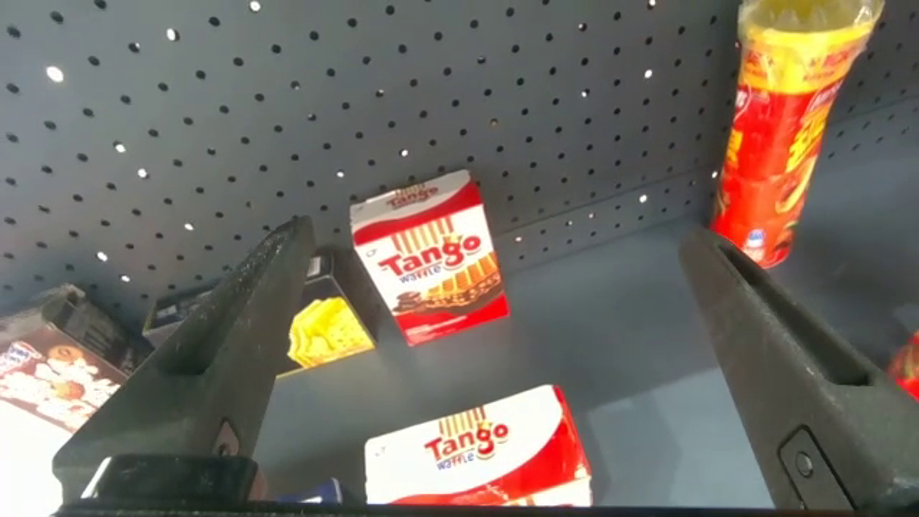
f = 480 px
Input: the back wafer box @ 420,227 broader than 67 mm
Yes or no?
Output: yes
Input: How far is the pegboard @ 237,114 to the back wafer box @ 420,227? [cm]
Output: 14.2
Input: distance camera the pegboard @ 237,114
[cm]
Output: 31.3
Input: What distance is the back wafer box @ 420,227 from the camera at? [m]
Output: 0.344
